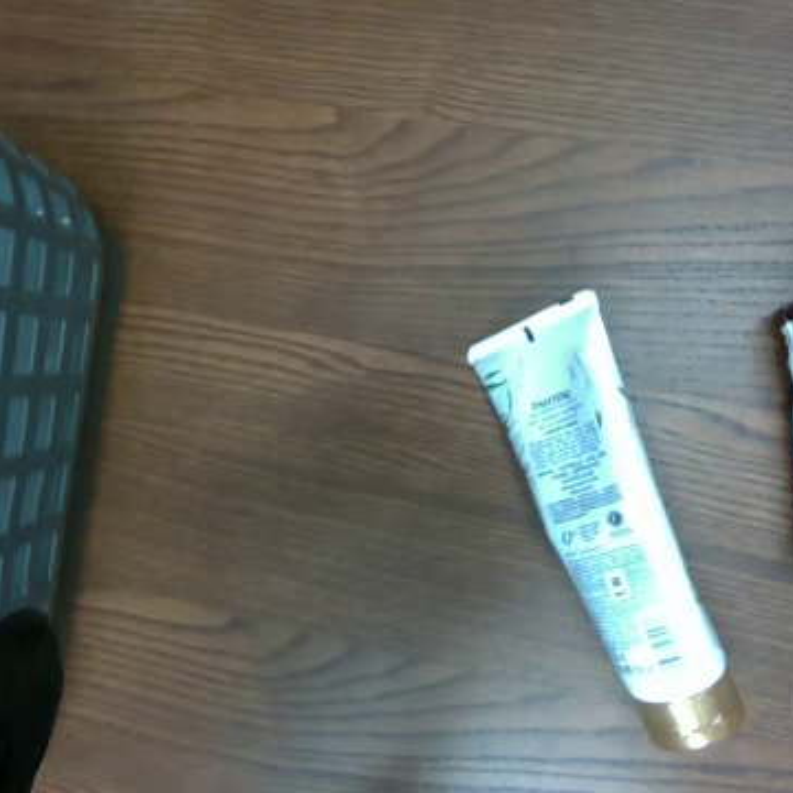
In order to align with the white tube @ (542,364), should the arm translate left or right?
Right.
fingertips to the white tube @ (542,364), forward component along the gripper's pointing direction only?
0.249 meters.
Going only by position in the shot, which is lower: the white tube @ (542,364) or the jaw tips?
The jaw tips.
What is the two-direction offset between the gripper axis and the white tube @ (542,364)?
0.059 meters to the right, 0.066 meters down.
